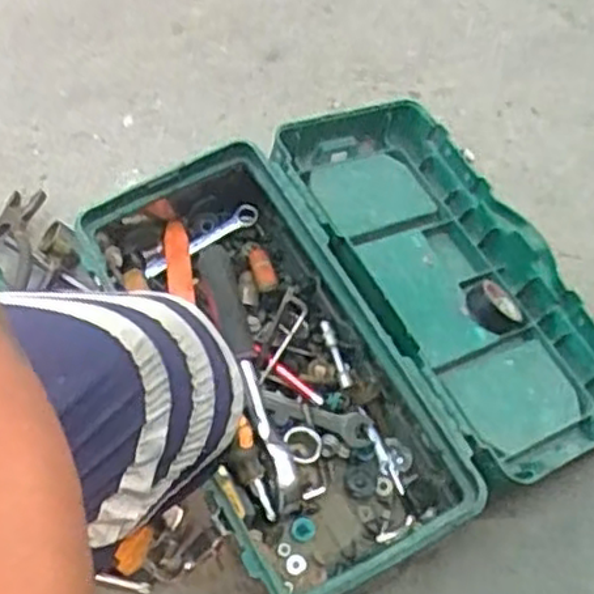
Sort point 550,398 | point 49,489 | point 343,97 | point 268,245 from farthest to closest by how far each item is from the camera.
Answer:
1. point 343,97
2. point 268,245
3. point 550,398
4. point 49,489

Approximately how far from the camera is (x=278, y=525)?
664mm

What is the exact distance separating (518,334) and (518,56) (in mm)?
293

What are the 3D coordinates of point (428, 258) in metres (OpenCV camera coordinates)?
(0.114, -0.033, 0.740)

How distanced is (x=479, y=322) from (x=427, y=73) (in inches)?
12.07

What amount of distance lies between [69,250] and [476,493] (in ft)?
1.366

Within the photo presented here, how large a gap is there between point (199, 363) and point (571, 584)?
0.377 m

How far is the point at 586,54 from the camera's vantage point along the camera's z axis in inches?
34.33

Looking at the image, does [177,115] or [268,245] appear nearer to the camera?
[268,245]

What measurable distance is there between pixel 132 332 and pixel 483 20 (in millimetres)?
589

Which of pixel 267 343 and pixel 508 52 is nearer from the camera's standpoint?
pixel 267 343

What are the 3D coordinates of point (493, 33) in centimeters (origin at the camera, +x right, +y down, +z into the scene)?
(20.0, -26.7, 88.6)

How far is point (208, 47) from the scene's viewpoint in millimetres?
931

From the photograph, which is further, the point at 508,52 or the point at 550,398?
the point at 508,52

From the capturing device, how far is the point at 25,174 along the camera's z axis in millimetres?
846

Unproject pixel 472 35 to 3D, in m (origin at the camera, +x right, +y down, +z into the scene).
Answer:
(0.182, -0.269, 0.901)

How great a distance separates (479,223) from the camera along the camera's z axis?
0.775 metres

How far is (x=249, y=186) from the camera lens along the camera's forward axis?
2.410 feet

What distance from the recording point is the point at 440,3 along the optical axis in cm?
93.7

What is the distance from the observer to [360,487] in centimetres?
68.7

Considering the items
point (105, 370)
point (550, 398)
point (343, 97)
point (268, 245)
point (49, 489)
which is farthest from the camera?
point (343, 97)

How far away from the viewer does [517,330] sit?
72.6 cm

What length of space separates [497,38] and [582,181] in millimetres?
179
